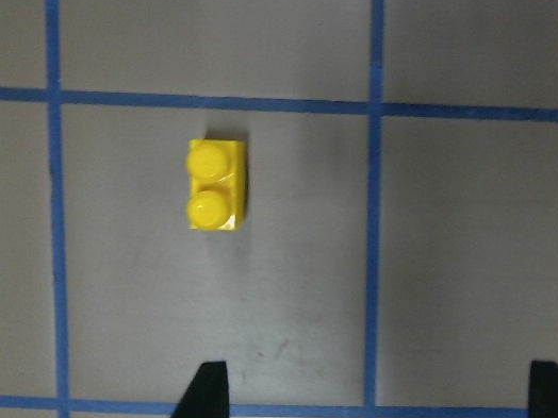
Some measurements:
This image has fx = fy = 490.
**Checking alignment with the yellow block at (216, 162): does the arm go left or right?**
Left.

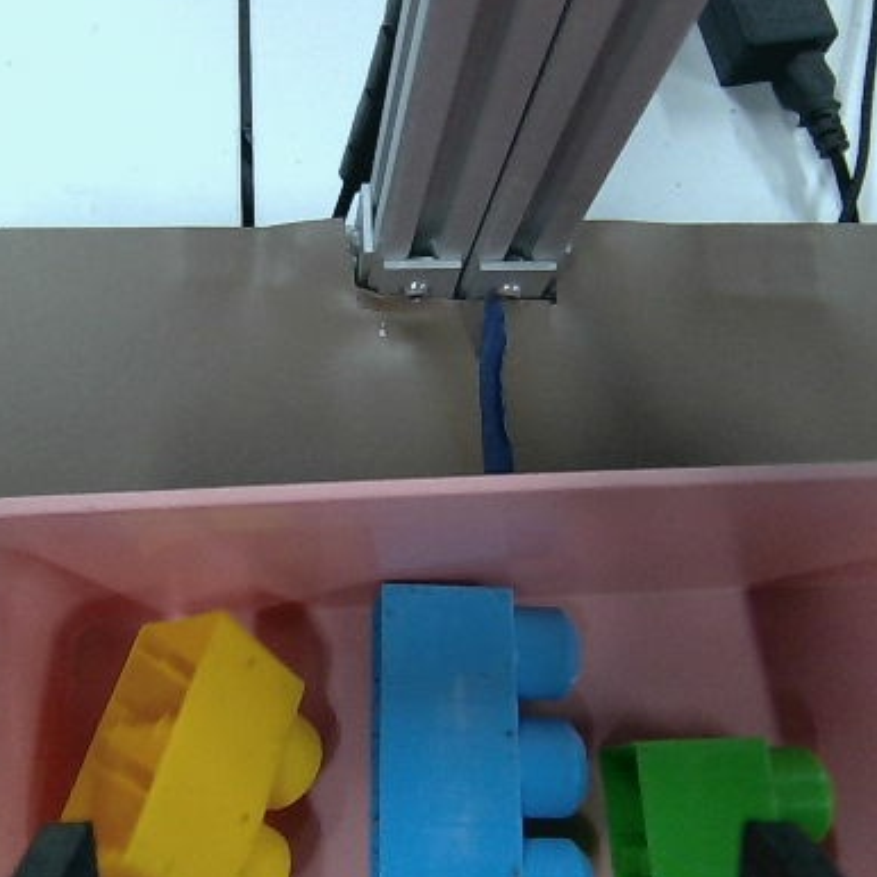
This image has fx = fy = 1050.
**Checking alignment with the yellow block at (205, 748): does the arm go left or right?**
Left.

